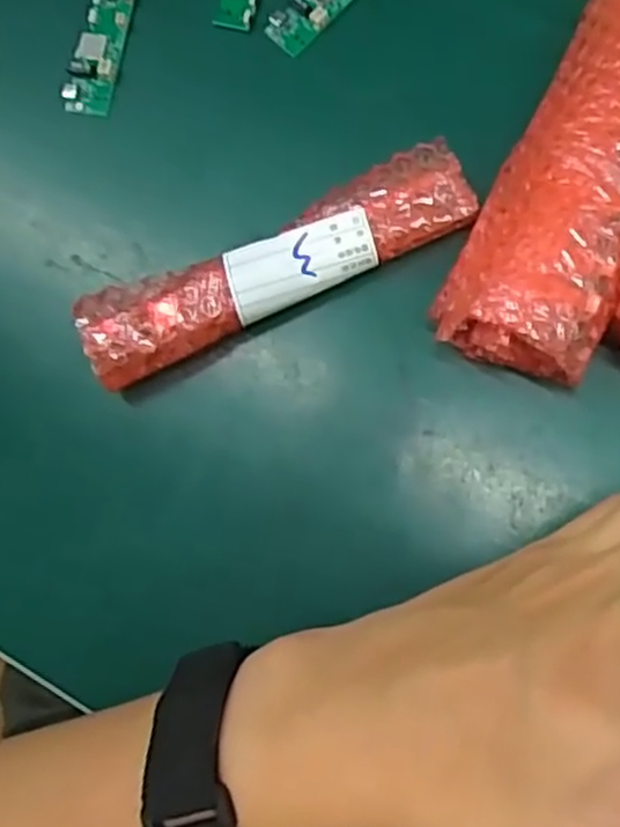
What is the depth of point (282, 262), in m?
0.37
